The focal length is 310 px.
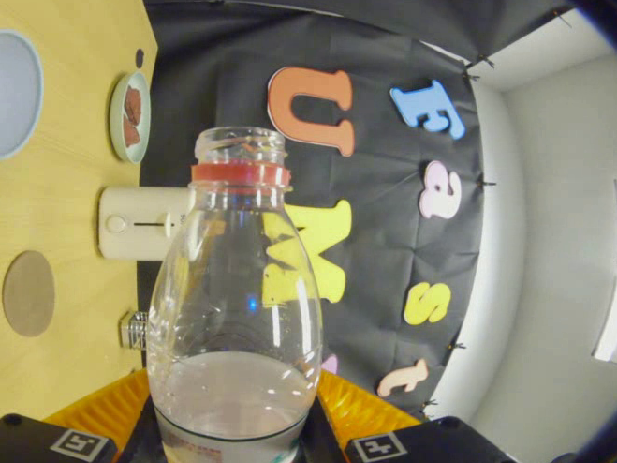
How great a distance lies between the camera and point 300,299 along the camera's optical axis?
88 mm

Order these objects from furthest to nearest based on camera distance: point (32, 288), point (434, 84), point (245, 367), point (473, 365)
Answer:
1. point (473, 365)
2. point (434, 84)
3. point (32, 288)
4. point (245, 367)

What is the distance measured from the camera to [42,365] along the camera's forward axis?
0.192m

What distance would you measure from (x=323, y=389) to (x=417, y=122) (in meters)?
1.194

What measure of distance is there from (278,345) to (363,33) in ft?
4.022

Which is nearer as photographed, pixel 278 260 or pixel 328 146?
pixel 278 260

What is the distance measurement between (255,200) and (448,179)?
1255 millimetres

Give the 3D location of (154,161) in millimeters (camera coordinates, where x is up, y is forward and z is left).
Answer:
(213, 696, 382)

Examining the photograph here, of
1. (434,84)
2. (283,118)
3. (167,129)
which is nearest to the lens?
(167,129)

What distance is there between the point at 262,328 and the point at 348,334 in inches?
40.75

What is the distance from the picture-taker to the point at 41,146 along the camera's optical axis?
21.5cm

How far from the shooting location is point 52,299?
0.771 ft

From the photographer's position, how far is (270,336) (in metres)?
0.080

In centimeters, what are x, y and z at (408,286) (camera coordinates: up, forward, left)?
(-23.0, 112.7, -39.5)

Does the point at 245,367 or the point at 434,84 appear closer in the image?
the point at 245,367

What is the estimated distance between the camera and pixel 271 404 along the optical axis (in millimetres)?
77

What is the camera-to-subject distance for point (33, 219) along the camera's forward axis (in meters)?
0.209

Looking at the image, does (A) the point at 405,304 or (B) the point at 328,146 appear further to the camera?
(A) the point at 405,304

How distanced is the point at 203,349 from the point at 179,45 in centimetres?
96.5

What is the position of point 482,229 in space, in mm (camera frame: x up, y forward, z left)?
(25, 1307, -850)

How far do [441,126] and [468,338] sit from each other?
1208 mm

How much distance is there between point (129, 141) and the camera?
0.476 metres

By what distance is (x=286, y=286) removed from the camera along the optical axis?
0.279 feet
